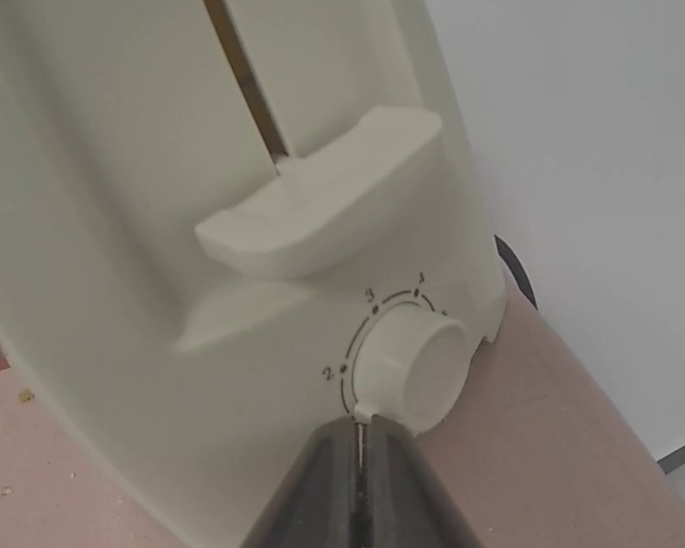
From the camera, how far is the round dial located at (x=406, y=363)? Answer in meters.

0.10 m

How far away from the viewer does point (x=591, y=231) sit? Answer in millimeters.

349 mm

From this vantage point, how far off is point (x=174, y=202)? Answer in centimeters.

7 cm

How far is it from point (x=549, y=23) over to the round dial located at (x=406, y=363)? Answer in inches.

11 in

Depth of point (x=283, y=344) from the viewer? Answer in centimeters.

9 cm

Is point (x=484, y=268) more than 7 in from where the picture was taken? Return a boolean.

false

